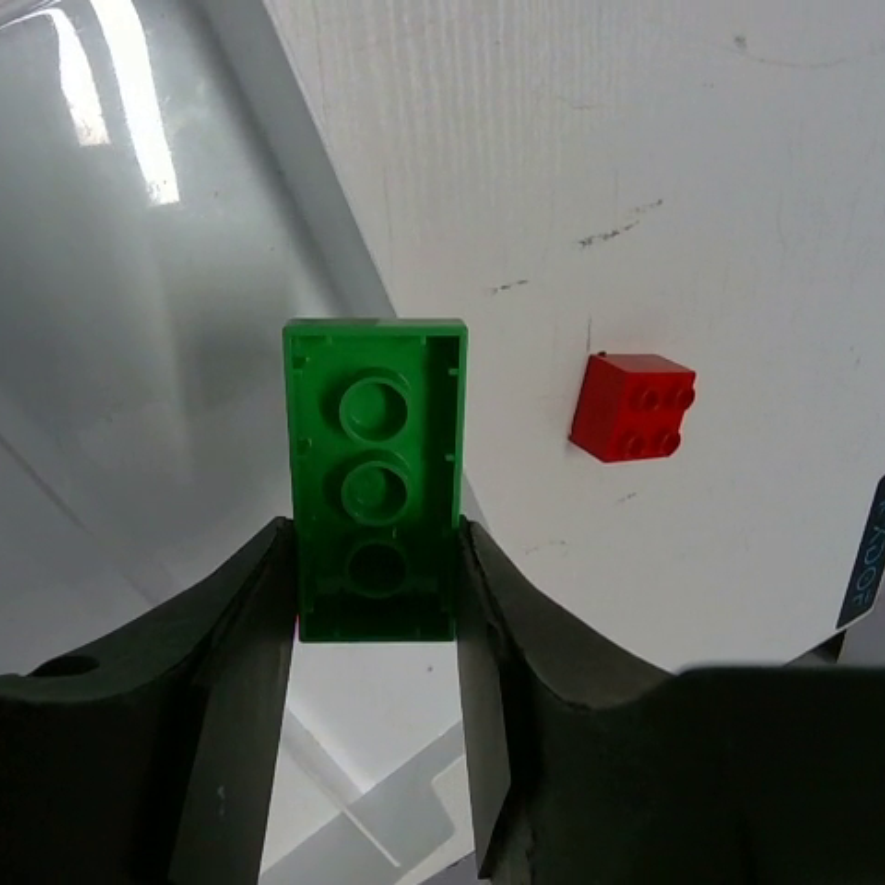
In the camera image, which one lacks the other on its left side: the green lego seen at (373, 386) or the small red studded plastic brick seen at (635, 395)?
the green lego
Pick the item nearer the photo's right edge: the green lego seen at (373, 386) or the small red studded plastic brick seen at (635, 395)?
the small red studded plastic brick
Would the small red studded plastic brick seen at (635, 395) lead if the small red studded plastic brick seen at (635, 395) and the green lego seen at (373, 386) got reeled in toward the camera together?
no
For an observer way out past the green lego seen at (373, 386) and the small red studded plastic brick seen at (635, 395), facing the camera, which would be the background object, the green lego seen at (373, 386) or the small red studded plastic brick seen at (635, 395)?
the green lego
